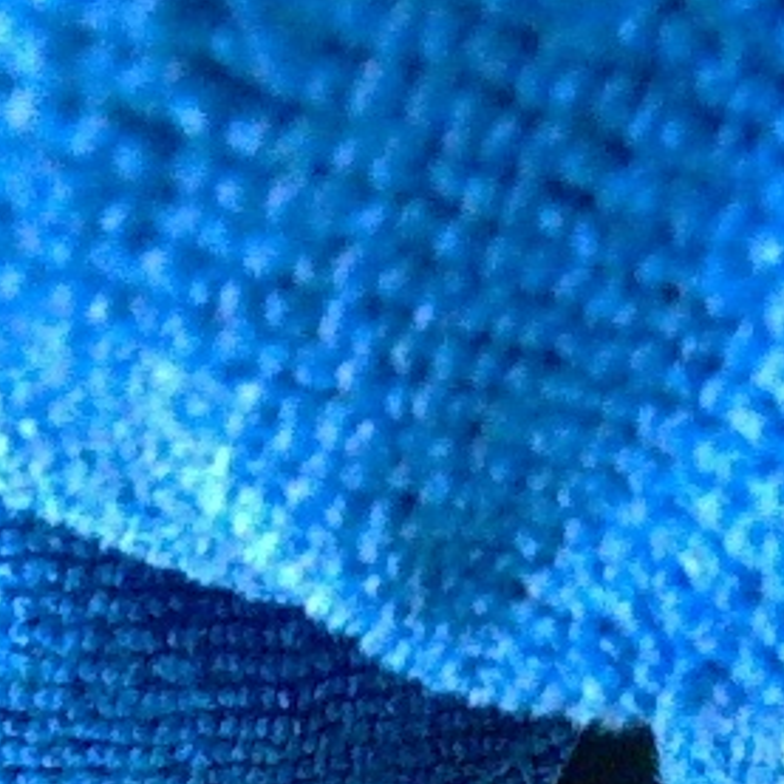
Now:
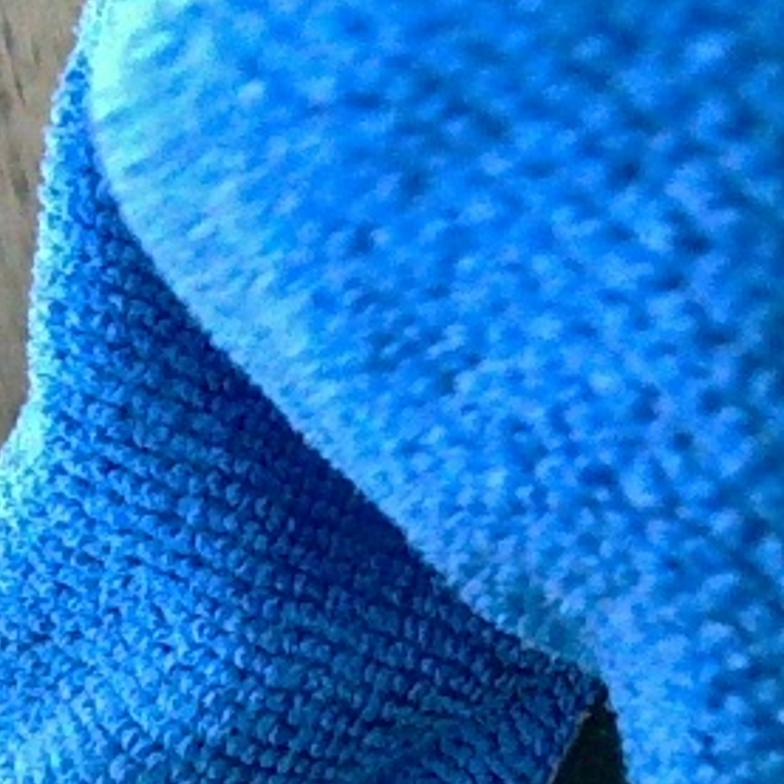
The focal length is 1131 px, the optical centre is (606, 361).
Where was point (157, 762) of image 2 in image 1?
out of view
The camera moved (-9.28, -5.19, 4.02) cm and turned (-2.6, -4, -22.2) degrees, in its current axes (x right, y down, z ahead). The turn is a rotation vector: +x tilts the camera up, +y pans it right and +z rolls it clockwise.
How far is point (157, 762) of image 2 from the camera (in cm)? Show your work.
Match in image 1: out of view, so can't triangulate
Depth ≈ 7.7 cm
